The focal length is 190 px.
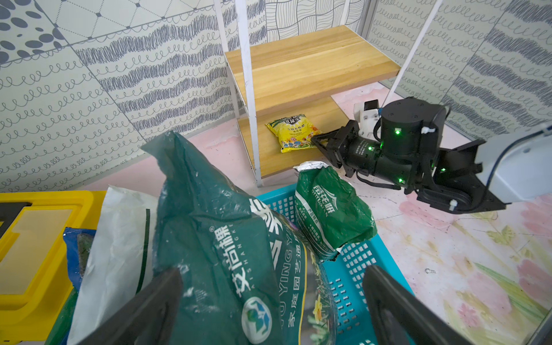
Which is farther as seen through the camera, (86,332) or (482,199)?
(482,199)

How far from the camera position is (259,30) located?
0.52 metres

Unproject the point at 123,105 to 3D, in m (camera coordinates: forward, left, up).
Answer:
(0.453, 0.349, 0.137)

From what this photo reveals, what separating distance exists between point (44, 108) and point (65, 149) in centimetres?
9.9

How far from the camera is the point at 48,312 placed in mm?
208

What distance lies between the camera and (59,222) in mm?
248

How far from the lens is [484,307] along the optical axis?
320 mm

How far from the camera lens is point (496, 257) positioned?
0.36 metres

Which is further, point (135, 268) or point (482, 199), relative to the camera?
point (482, 199)

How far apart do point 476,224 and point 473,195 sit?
0.793 ft

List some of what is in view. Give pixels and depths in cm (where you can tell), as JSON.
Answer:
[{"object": "shelf", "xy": [308, 65], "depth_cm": 36.7}, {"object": "green bag", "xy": [215, 227]}]

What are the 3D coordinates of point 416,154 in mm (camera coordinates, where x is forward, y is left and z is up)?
(266, -198, 18)

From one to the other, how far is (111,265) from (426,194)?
367 mm

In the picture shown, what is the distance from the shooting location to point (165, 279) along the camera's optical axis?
0.274 ft

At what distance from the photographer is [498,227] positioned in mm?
387

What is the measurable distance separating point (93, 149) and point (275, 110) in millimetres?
478

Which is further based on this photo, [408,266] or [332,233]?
[408,266]

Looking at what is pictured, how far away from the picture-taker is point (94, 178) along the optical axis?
1.657 feet
